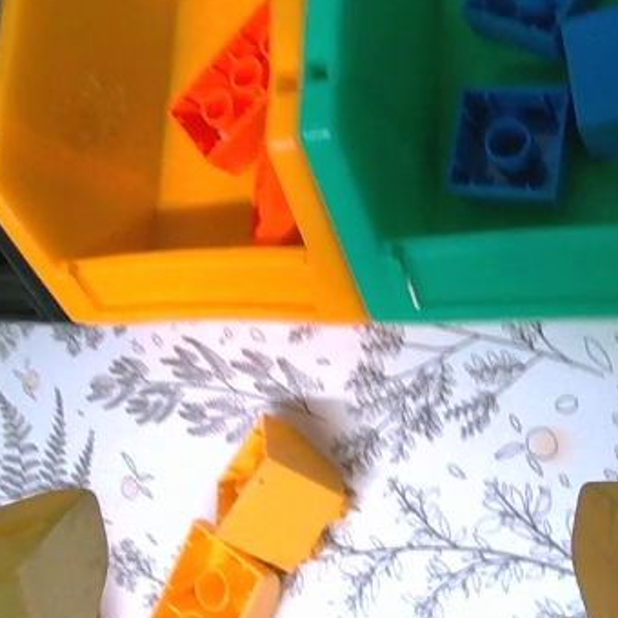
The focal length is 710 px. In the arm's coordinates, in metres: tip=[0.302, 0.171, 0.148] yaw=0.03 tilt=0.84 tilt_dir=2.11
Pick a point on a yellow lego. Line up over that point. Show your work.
Yellow lego: at (279, 493)
Spot straight below the gripper: (554, 473)
Error right in the image ≈ -0.077 m
Error up in the image ≈ -0.006 m
Image right, in the arm's axes = (cos(yaw), sin(yaw)) = (cos(0.03), sin(0.03)) = (1.000, 0.030)
Image up, in the arm's axes = (-sin(yaw), cos(yaw)) = (-0.030, 1.000)
Move = error right · image right + error up · image up = -0.077 · (1.000, 0.030) + (-0.006) · (-0.030, 1.000) = (-0.077, -0.008) m
Goal = tip + move = (0.302, 0.171) + (-0.077, -0.008) = (0.225, 0.163) m
Distance to move = √((-0.077)² + (-0.008)²) = 0.077 m
Lined up before moving (within 0.02 m)? 0.077 ≥ 0.02, so no
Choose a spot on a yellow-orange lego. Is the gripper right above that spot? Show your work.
Yellow-orange lego: at (213, 611)
Spot straight below the gripper: (554, 473)
Error right in the image ≈ -0.106 m
Error up in the image ≈ -0.043 m
Image right, in the arm's axes = (cos(yaw), sin(yaw)) = (cos(0.03), sin(0.03)) = (1.000, 0.030)
Image up, in the arm's axes = (-sin(yaw), cos(yaw)) = (-0.030, 1.000)
Move = error right · image right + error up · image up = -0.106 · (1.000, 0.030) + (-0.043) · (-0.030, 1.000) = (-0.105, -0.046) m
Goal = tip + move = (0.302, 0.171) + (-0.105, -0.046) = (0.197, 0.125) m
Distance to move = √((-0.105)² + (-0.046)²) = 0.115 m
Lined up (within 0.02 m)? 0.115 ≥ 0.02, so no
